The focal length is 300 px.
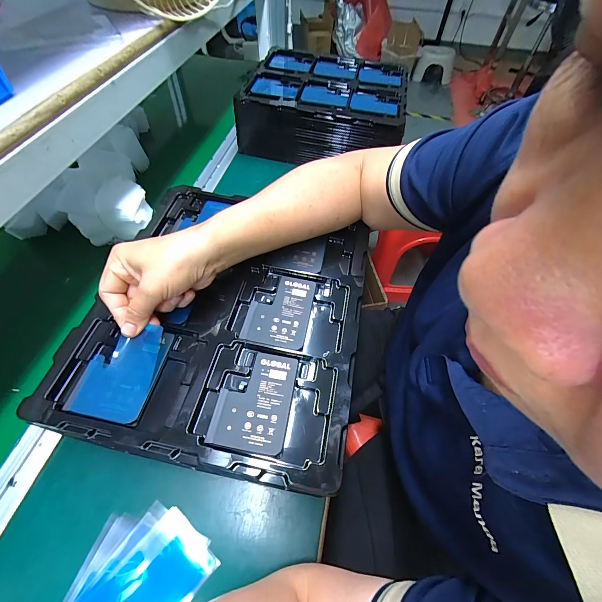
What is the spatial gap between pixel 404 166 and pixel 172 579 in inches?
17.62

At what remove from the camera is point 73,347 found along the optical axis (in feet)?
0.975

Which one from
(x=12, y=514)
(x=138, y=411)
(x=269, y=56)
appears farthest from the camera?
(x=269, y=56)

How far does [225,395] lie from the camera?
28.3cm

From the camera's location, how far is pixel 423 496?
286 millimetres

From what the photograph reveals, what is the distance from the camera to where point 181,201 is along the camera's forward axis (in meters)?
0.414

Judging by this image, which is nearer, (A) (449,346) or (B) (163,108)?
(A) (449,346)

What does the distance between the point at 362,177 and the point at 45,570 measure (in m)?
0.505

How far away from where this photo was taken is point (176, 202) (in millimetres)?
414

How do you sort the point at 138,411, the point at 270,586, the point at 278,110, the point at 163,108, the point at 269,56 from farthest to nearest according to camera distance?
the point at 163,108
the point at 269,56
the point at 278,110
the point at 138,411
the point at 270,586

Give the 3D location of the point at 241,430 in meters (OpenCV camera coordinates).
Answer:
(-0.052, 0.114, 0.266)

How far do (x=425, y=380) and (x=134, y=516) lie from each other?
0.319 metres

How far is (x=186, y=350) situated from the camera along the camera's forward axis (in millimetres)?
305

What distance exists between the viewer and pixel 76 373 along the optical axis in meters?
0.286

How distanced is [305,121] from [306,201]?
0.315 metres

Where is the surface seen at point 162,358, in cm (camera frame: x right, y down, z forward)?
(-13.6, 5.6, 29.8)

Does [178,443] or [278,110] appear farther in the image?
[278,110]

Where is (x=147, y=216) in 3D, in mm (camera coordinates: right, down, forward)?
(-255, -140, 505)

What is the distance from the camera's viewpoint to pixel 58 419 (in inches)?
10.15

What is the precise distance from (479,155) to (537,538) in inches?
10.16

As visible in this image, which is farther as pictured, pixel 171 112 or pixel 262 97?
pixel 171 112

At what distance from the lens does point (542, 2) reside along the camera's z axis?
5.712ft

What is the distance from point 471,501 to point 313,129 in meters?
0.589
